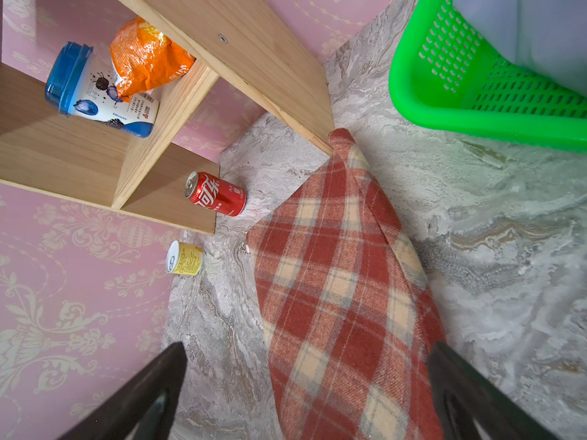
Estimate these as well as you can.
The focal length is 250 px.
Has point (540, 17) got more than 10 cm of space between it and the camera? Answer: Yes.
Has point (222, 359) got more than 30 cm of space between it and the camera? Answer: Yes.
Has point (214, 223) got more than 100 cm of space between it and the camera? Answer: No.
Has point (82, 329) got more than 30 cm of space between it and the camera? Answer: Yes.
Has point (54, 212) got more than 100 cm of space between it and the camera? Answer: No.
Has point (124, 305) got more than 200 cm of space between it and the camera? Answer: No.
